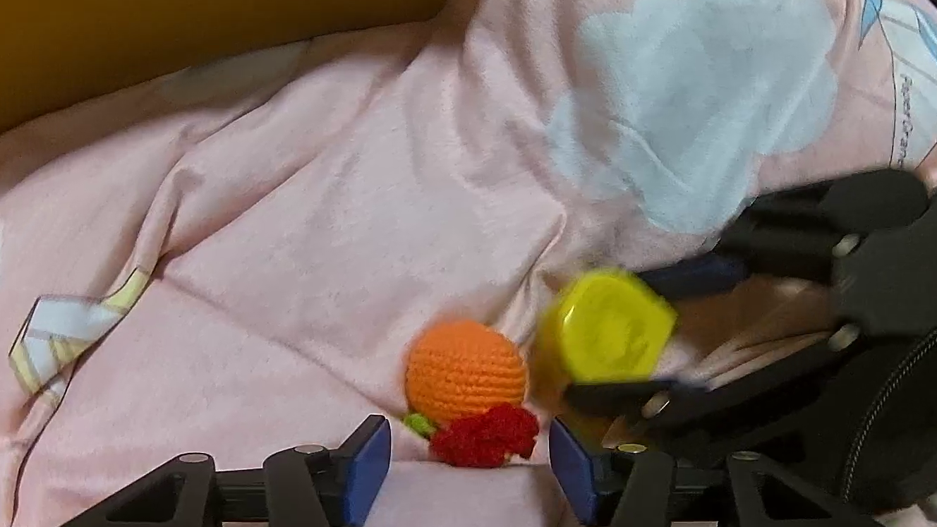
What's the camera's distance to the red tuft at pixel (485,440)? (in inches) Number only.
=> 6.7
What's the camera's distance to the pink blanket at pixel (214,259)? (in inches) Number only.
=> 6.9
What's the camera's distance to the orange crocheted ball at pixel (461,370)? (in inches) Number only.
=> 7.0
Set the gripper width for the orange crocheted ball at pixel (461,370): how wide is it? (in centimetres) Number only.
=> 4.2
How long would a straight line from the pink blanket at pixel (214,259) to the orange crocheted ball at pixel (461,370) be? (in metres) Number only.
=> 0.098
